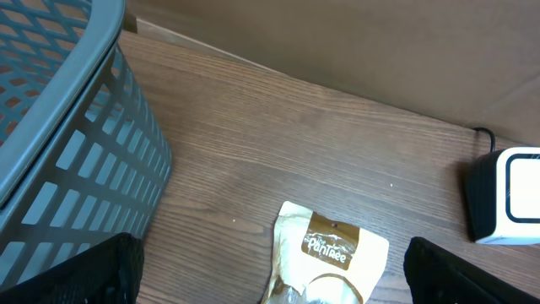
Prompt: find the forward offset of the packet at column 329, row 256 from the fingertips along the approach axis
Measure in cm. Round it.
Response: 19 centimeters

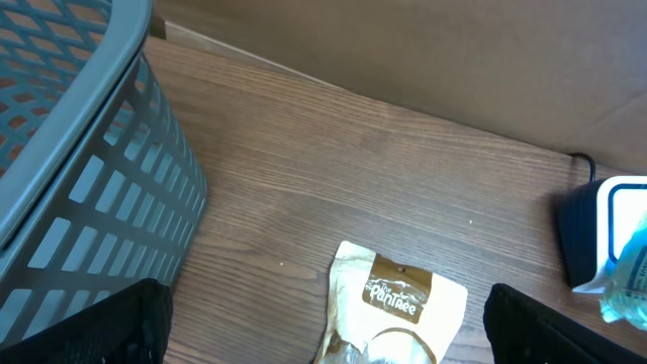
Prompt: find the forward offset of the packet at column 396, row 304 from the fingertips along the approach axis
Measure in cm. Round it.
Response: 19 centimeters

